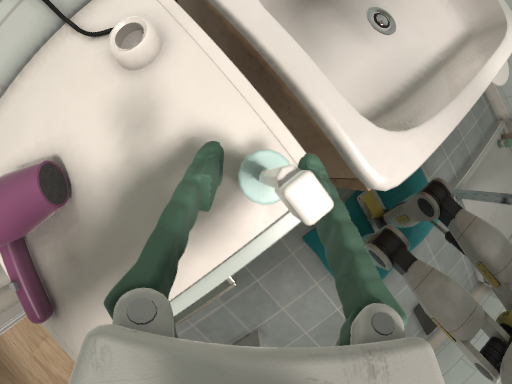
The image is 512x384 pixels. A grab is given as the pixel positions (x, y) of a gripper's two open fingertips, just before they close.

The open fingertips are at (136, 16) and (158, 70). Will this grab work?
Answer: Yes

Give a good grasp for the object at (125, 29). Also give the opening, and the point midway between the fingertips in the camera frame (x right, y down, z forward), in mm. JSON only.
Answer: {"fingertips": [[111, 67], [165, 25]], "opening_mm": 77, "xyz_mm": [-132, -163, 233]}

